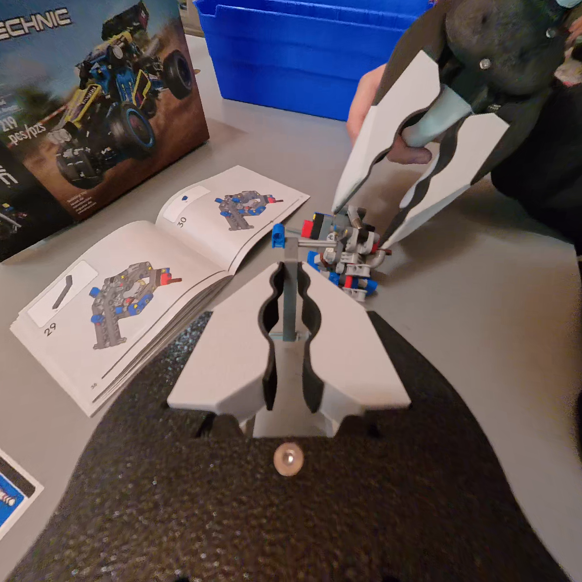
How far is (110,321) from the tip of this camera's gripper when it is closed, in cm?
14.1

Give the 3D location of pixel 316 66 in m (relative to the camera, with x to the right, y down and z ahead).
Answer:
(0.034, -0.292, 0.317)

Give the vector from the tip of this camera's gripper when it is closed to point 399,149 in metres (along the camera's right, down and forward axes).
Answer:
(0.088, -0.101, 0.047)

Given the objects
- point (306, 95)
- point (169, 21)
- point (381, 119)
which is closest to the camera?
point (381, 119)

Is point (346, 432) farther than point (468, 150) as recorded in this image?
No

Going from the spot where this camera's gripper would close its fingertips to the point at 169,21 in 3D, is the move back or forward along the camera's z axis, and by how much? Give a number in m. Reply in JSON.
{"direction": "forward", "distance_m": 0.072}

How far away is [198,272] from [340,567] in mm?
193

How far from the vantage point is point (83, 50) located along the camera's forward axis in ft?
0.61

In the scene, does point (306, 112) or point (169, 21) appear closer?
point (169, 21)

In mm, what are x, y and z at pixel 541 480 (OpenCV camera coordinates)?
(149, 113, 145)

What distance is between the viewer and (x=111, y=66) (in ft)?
0.67

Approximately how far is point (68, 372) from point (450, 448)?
219mm

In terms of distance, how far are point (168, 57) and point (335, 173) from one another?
20.3cm

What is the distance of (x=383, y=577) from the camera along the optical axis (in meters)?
0.04

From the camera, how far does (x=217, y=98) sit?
393mm

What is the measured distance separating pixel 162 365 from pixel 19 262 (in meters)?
0.25

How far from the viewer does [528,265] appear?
0.759 feet

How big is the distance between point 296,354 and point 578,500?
182mm

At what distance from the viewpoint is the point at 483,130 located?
0.15 metres

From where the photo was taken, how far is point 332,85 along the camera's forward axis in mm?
329

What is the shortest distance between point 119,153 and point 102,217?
6.5 cm

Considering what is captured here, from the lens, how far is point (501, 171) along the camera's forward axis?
0.816 ft

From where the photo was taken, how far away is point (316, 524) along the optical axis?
4.2 centimetres

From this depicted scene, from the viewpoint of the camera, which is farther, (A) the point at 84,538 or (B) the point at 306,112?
(B) the point at 306,112

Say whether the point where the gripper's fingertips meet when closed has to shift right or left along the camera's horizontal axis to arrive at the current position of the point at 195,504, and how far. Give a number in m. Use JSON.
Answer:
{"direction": "left", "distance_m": 0.017}

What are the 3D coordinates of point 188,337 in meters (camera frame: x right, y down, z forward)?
(-0.035, 0.016, 0.084)

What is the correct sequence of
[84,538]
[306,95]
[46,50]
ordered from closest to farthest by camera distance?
1. [84,538]
2. [46,50]
3. [306,95]
